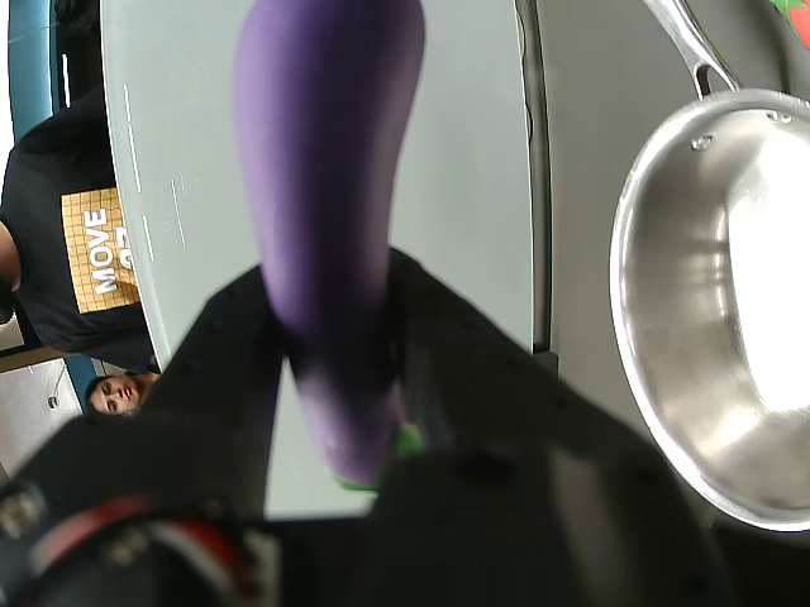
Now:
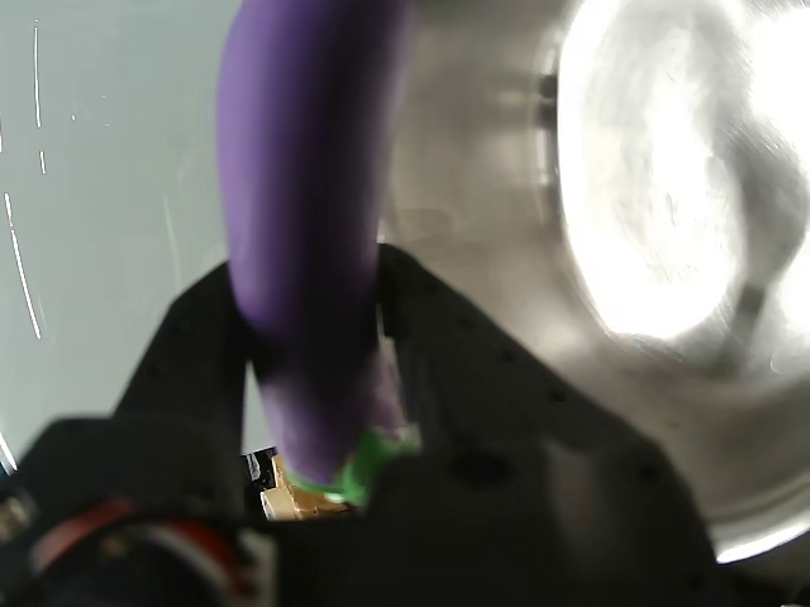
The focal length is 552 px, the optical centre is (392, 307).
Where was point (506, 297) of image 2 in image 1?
[702, 382]
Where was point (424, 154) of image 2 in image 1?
[654, 290]
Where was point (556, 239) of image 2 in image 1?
[728, 338]
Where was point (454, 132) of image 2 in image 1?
[670, 271]
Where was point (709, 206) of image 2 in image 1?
out of view
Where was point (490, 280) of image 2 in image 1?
[692, 371]
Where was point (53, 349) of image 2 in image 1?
[290, 428]
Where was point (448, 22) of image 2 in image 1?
[671, 198]
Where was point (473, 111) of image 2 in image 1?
[681, 256]
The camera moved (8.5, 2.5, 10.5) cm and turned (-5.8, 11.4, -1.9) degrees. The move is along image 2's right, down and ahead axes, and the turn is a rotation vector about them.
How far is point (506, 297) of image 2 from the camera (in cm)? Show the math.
In image 1: (702, 382)
Lens distortion: too large to triangulate
Depth by eye ≈ 23.0 cm
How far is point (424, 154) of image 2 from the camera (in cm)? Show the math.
In image 1: (654, 290)
Lens distortion: too large to triangulate
Depth by eye ≈ 22.1 cm
